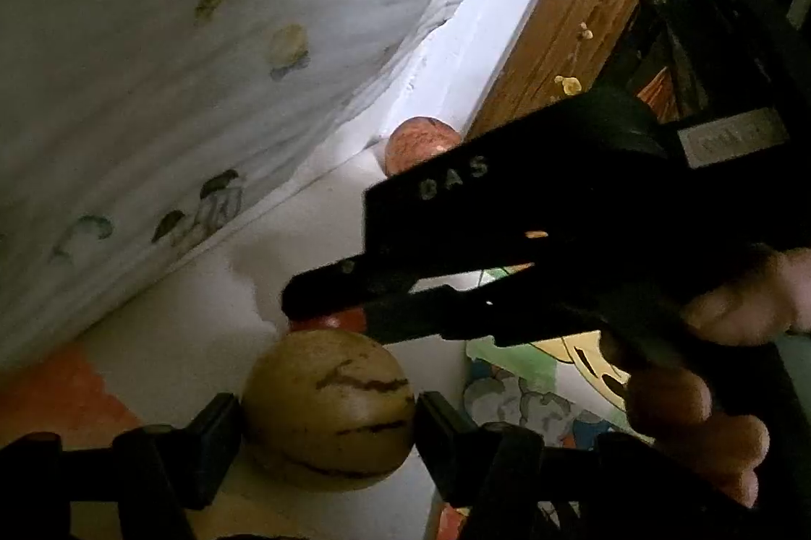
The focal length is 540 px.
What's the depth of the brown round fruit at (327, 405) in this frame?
5.3 inches.
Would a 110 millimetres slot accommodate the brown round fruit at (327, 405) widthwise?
Yep.
